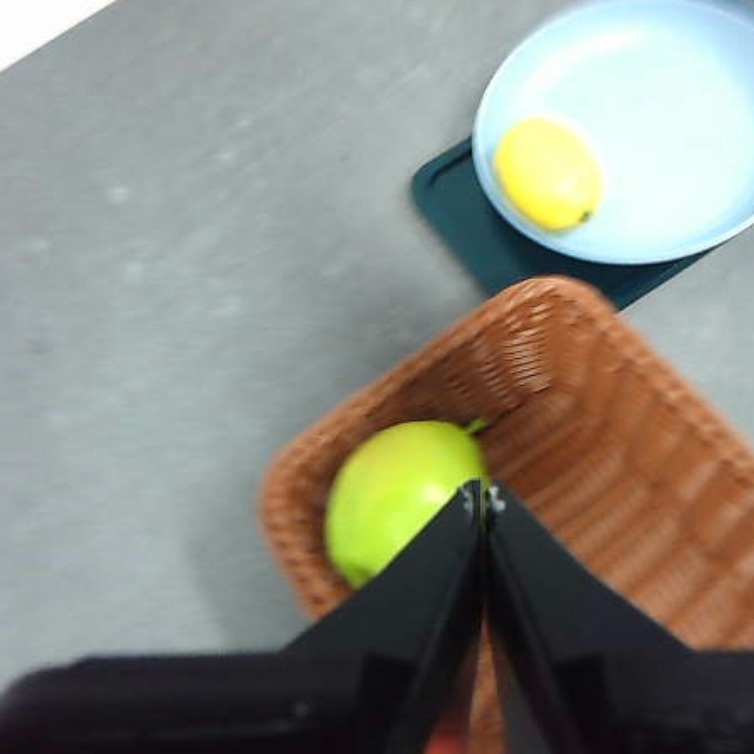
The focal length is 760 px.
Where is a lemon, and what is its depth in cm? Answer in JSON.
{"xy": [546, 175], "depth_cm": 44.1}
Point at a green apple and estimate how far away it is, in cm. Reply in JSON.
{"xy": [390, 492], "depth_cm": 33.3}
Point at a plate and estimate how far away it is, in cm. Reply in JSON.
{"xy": [691, 115], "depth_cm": 50.9}
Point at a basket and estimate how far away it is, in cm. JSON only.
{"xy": [638, 454], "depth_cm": 39.5}
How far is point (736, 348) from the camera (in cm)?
43.4
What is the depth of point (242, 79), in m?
0.60
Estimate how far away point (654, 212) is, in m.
0.48
